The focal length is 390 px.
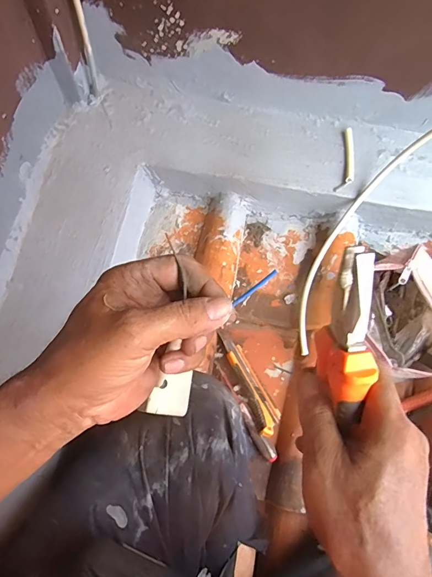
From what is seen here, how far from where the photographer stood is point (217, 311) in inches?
9.92

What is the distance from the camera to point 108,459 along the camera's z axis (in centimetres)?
42.1

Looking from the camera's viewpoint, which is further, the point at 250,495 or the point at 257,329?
the point at 257,329

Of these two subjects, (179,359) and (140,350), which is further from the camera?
(179,359)

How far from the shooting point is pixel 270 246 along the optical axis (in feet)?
2.11

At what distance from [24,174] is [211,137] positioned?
0.913ft

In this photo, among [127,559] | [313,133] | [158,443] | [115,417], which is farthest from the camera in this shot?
[313,133]

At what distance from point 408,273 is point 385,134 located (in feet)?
0.73

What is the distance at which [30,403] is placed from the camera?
0.758 ft

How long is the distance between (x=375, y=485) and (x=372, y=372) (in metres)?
0.06

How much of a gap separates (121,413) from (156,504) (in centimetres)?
19.1

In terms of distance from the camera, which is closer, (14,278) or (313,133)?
(14,278)

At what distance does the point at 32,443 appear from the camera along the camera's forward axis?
249mm

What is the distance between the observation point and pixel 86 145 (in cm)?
59.9

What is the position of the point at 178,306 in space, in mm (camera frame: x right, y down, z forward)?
(-23, 11, 240)

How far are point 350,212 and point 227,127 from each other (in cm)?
23.2

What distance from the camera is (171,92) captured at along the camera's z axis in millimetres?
621

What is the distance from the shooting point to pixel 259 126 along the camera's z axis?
61.0cm

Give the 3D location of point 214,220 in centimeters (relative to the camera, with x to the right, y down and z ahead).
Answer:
(-0.3, -10.9, 62.7)

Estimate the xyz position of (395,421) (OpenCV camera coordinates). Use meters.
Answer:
(0.108, 0.079, 0.233)

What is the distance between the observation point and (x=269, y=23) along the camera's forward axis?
49.6 centimetres

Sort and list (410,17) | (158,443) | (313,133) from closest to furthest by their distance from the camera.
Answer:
1. (158,443)
2. (410,17)
3. (313,133)

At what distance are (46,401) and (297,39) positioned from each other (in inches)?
20.66
